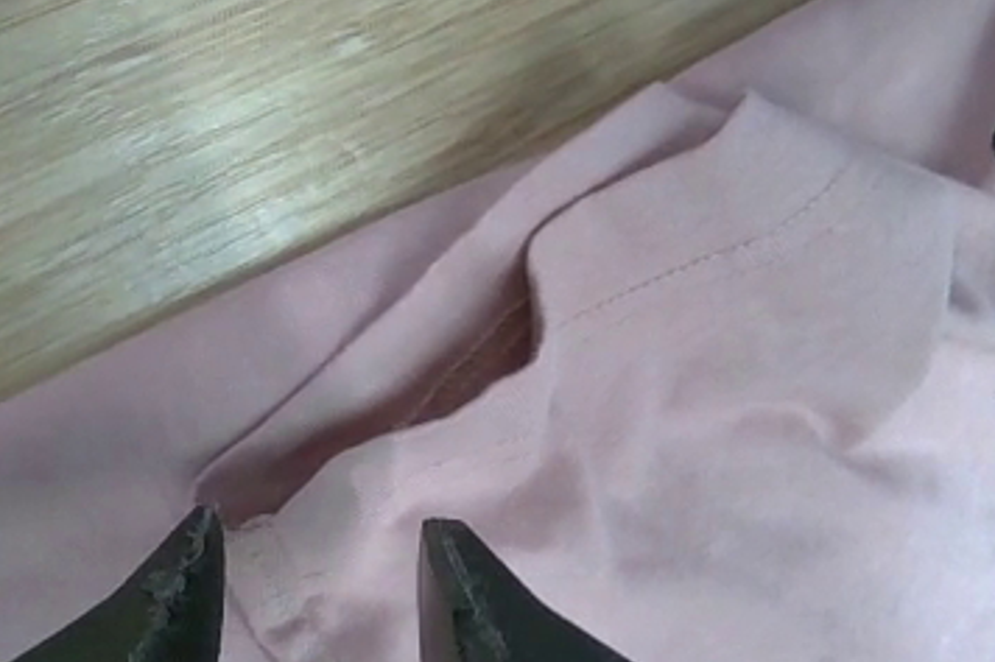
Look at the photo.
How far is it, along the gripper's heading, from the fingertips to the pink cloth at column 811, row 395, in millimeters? 41
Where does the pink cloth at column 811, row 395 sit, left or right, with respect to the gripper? right
